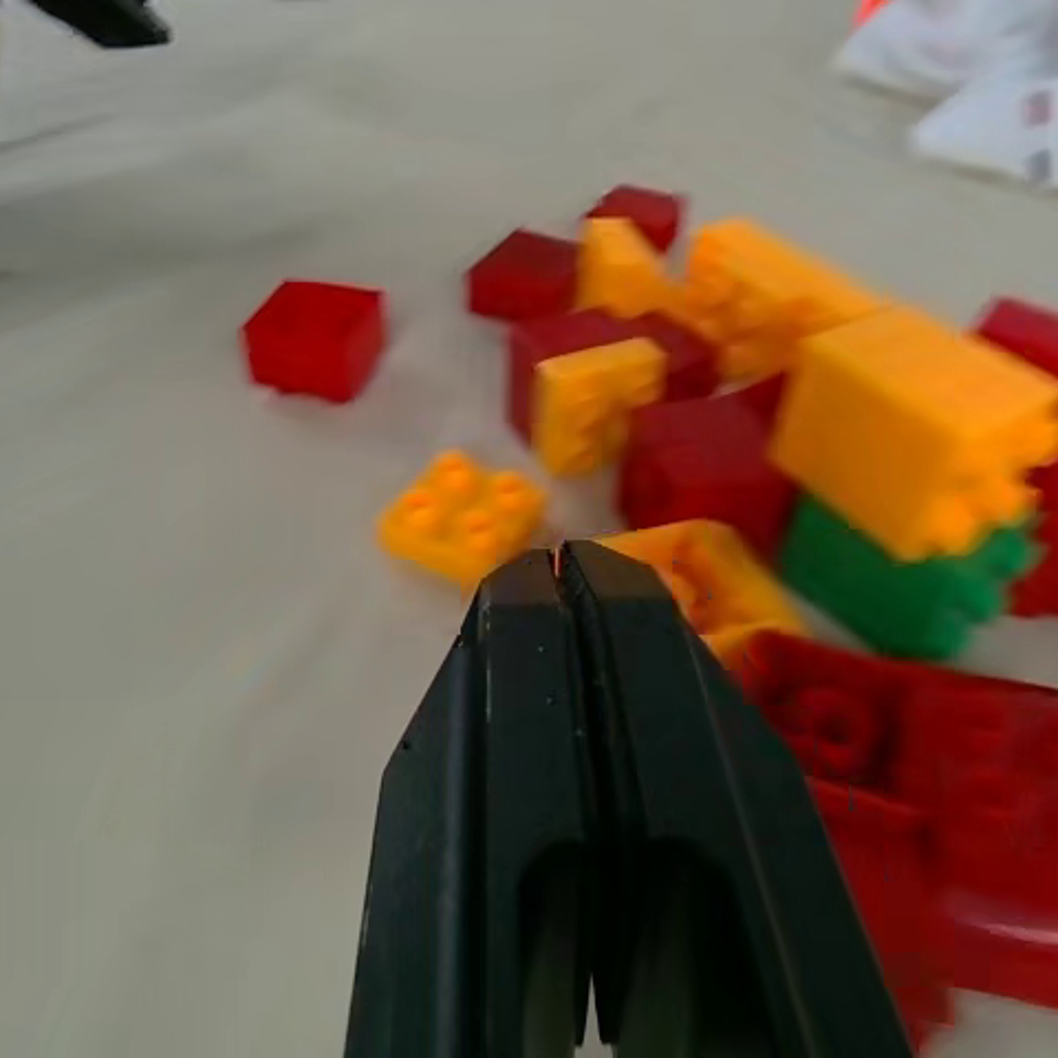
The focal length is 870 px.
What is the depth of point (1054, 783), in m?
0.14
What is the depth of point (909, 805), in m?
0.14
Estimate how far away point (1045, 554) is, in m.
0.19
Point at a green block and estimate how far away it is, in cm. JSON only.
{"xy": [907, 585], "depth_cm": 17.7}
